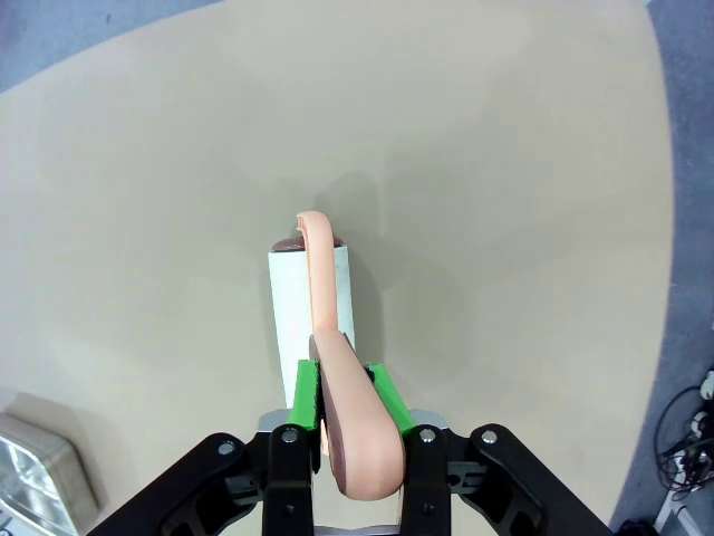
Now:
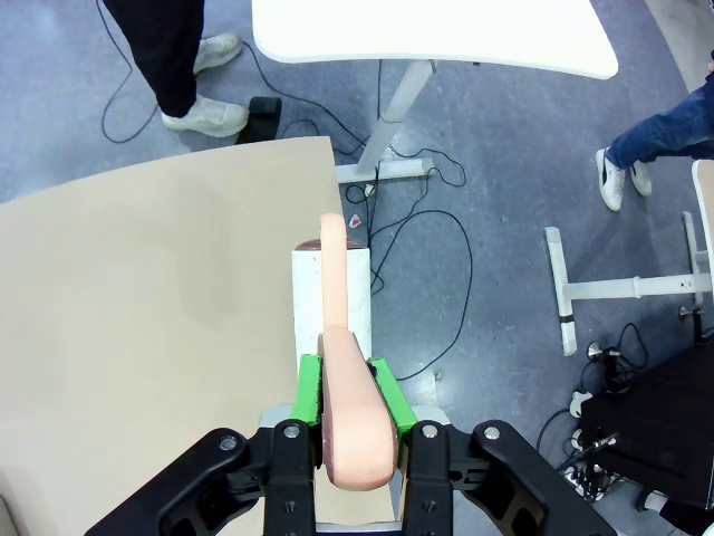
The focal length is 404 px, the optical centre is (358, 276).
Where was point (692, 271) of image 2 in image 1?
out of view
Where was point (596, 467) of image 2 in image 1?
[702, 456]
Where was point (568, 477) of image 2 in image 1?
[677, 460]
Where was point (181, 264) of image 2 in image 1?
[415, 137]
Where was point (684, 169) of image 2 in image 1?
out of view
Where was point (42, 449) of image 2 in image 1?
[133, 396]
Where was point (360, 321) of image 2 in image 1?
moved
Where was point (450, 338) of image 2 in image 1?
hidden
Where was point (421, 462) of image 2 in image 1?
on the gripper
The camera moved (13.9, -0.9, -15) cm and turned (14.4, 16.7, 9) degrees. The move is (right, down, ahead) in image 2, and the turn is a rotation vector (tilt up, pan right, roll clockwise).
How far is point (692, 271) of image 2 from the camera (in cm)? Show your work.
In image 1: out of view, so can't triangulate
Estimated depth ≈ 170.7 cm
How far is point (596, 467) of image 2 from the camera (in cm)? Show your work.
In image 1: (702, 456)
Lens distortion: too large to triangulate
Estimated depth ≈ 138.5 cm
